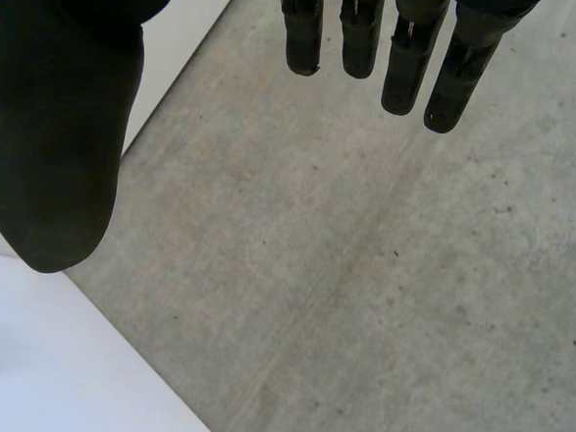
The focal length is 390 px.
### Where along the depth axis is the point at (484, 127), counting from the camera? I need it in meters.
0.646

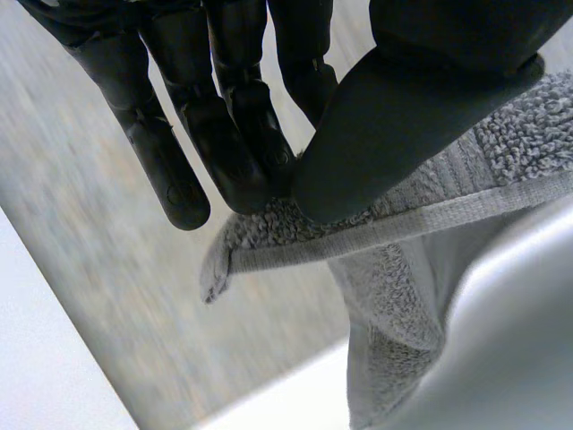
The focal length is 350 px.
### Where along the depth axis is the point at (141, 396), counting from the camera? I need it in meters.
0.546

